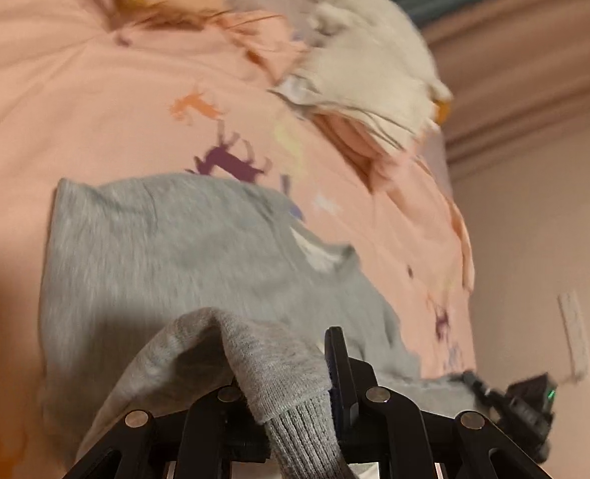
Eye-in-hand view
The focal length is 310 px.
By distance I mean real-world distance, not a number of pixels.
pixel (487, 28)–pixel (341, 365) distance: 1476 millimetres
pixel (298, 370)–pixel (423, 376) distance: 529 millimetres
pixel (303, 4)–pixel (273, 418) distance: 800 millimetres
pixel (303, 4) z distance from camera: 584 millimetres
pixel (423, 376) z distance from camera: 498 millimetres
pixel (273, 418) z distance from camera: 65 millimetres
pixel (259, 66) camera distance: 435 millimetres
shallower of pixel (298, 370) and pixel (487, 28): pixel (298, 370)
